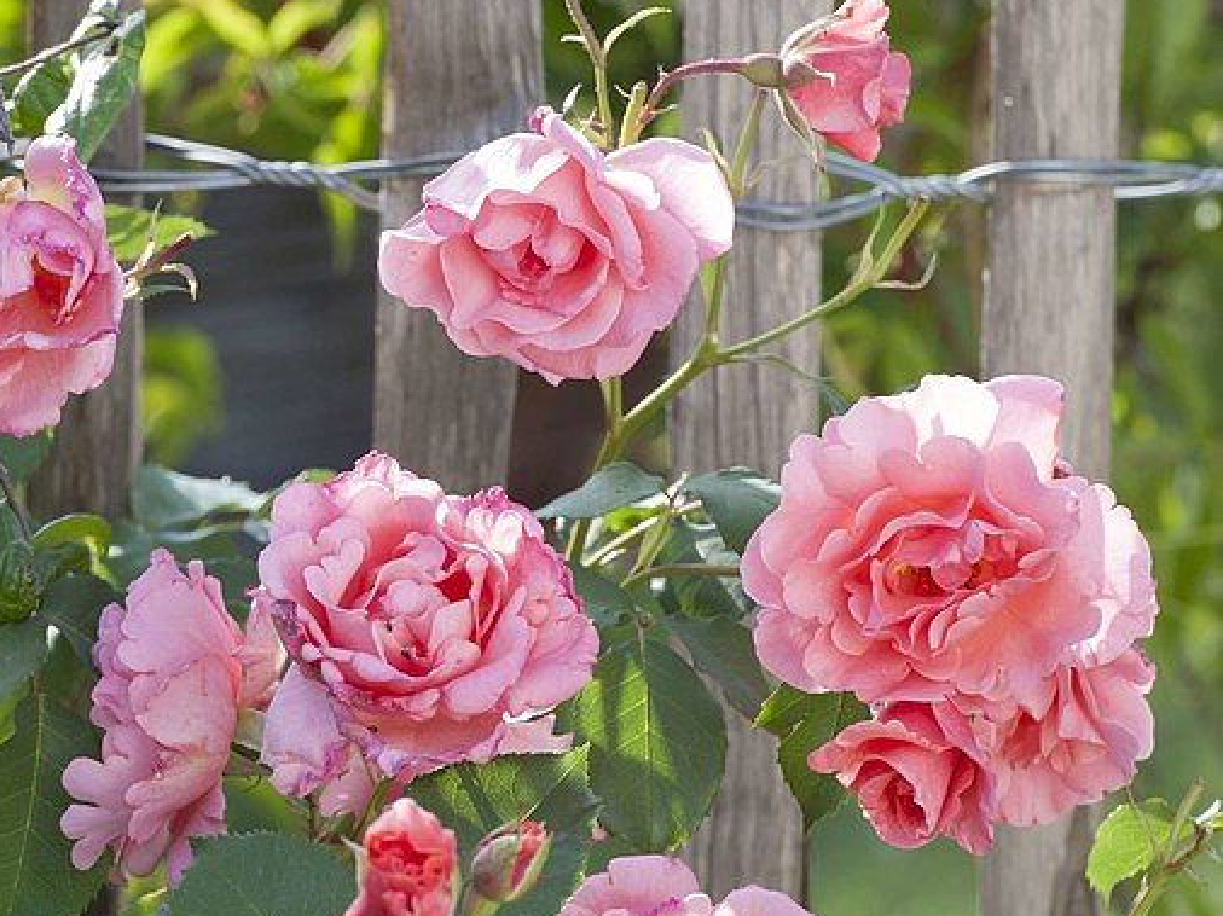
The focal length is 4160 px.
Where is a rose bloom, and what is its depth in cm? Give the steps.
Pixel: (943, 554)
Edges: (743, 564), (1142, 542)
Span in pixels = √((1142 − 743)² + (564 − 542)²) = 400 px
Physical span ≈ 9.8 cm
Distance from the camera = focal length × physical span ÷ span in pixels = 4160 × 9.8 ÷ 400 = 101.9 cm
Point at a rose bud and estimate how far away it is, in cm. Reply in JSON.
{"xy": [404, 880], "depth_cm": 89.1}
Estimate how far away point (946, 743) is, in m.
1.039
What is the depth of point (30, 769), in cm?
115.1
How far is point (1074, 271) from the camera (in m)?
1.387
